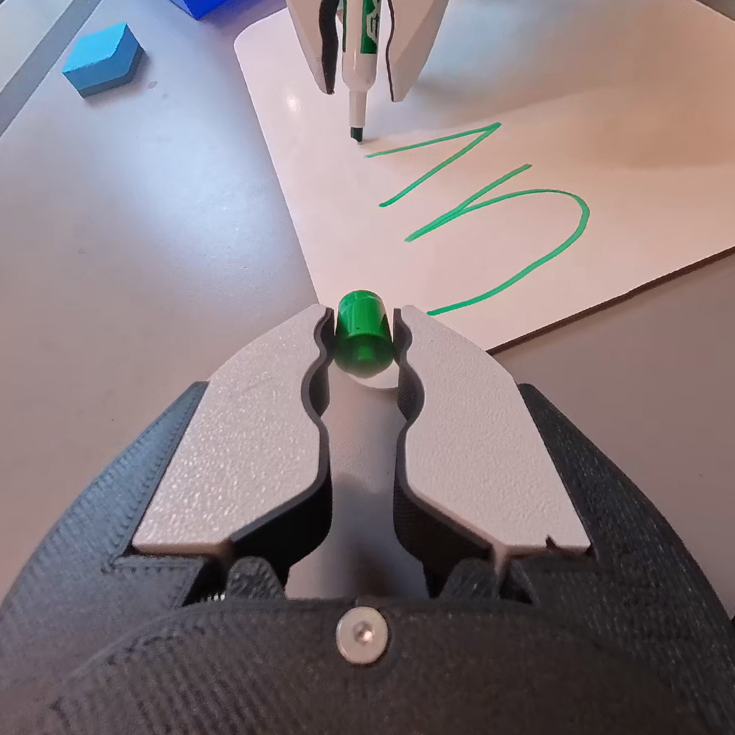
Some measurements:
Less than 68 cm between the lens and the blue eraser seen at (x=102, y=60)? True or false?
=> true
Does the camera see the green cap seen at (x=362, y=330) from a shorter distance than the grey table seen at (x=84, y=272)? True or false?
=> true
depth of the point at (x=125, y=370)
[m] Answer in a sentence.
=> The z-distance from the camera to the point at (x=125, y=370) is 0.201 m.
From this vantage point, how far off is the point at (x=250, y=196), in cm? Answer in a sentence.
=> From where the picture was taken, the point at (x=250, y=196) is about 23.1 cm away.
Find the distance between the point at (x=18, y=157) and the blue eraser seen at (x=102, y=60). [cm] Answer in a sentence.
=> The estimated distance from the blue eraser seen at (x=102, y=60) to the point at (x=18, y=157) is 9.7 cm.
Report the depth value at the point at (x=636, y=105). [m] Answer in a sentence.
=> The distance from the camera to the point at (x=636, y=105) is 0.190 m.
